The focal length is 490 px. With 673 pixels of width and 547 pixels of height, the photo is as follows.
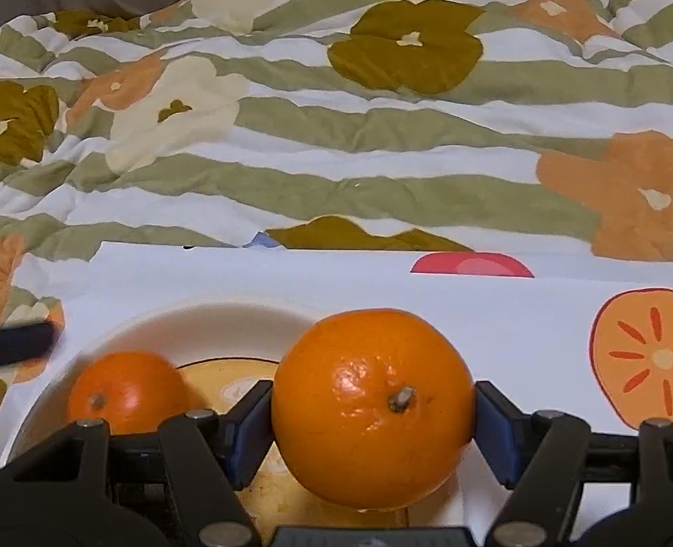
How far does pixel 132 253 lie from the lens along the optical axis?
1.062 feet

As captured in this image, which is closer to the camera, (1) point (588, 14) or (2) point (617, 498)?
(2) point (617, 498)

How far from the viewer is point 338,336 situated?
127 millimetres

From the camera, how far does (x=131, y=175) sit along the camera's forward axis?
69.3 centimetres

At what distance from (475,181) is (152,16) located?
1084 millimetres

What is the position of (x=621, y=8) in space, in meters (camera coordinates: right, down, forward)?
(0.572, -0.544, 0.795)

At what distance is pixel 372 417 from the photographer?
0.369 ft

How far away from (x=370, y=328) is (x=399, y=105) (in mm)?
607

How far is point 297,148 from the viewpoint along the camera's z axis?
656mm

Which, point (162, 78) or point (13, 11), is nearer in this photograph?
point (162, 78)

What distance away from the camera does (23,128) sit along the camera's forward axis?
79.4 cm

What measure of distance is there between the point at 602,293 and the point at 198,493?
0.758ft

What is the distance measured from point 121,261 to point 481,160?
0.423 metres

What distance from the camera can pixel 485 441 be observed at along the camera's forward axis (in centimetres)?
11.7

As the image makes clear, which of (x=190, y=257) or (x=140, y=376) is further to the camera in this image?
(x=190, y=257)

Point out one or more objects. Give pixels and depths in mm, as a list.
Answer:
- striped floral quilt [362, 141]: 649 mm
- white fruit-print cloth [563, 288]: 243 mm

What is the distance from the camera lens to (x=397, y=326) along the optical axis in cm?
12.7

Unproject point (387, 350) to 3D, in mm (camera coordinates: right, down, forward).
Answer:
(12, 19, 121)
